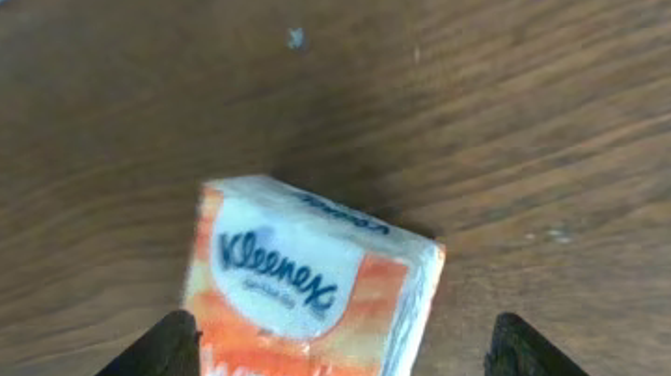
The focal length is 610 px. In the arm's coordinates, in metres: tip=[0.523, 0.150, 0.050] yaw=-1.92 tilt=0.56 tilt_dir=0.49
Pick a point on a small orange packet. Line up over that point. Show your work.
Small orange packet: at (312, 282)
Going straight down, the gripper lands at: (388, 297)
Error right in the picture ≈ -0.016 m
Error up in the picture ≈ 0.002 m
Picture right, in the arm's axes = (cos(yaw), sin(yaw)) = (cos(-1.92), sin(-1.92)) = (-0.342, -0.940)
Picture up, in the arm's axes = (-sin(yaw), cos(yaw)) = (0.940, -0.342)
Move = error right * picture right + error up * picture up = -0.016 * (-0.342, -0.940) + 0.002 * (0.940, -0.342) = (0.007, 0.014) m
New position = tip + move = (0.523, 0.150) + (0.007, 0.014) = (0.530, 0.164) m
Distance to move = sqrt(0.007^2 + 0.014^2) = 0.016 m
Lined up to begin with (within 0.02 m)? 0.016 < 0.02, so yes
